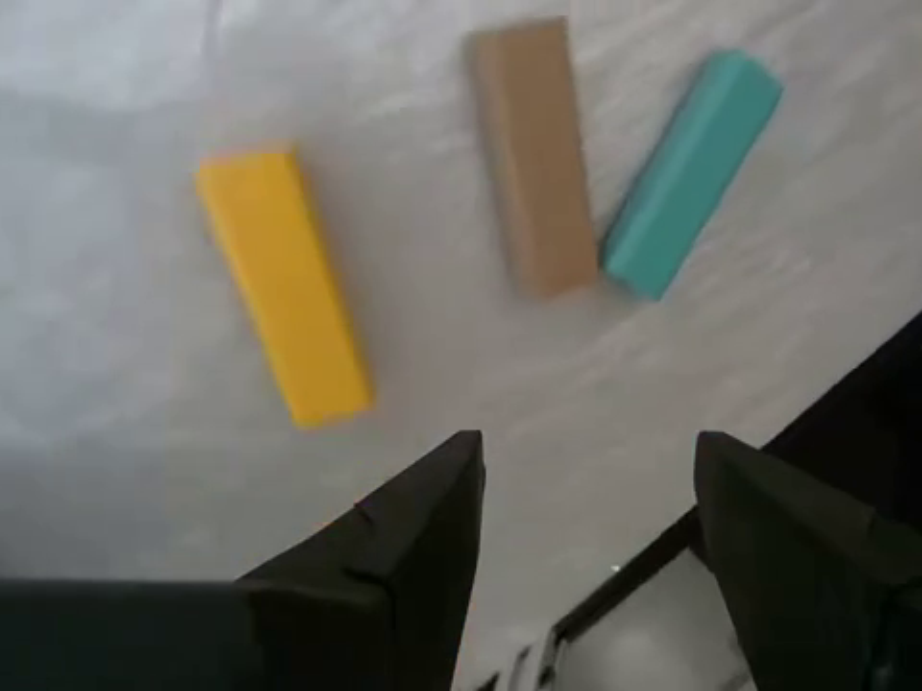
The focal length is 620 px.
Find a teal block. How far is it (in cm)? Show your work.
Pixel: (692, 146)
Edges: (620, 286), (754, 59)
Size in pixels = √((754 - 620)² + (286 - 59)²) = 264 px
Physical size ≈ 7.6 cm
Distance = focal length × physical size / size in pixels = 620 × 7.6 / 264 = 17.8 cm
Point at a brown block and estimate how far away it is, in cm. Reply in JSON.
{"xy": [534, 158], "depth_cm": 17.1}
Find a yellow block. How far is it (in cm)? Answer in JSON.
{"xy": [283, 285], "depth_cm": 15.9}
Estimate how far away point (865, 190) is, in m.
0.236
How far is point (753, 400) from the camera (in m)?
0.259
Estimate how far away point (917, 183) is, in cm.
24.3
